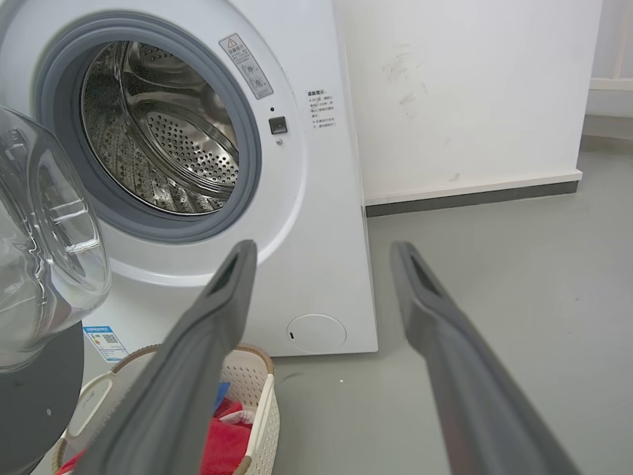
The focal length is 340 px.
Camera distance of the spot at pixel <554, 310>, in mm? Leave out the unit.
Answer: 709
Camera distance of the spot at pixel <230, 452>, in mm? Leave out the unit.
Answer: 485
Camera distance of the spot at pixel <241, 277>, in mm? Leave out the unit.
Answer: 96
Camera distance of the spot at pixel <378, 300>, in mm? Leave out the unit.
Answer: 826
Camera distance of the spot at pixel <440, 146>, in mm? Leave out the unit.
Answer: 1025
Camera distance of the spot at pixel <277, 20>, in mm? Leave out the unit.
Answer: 381
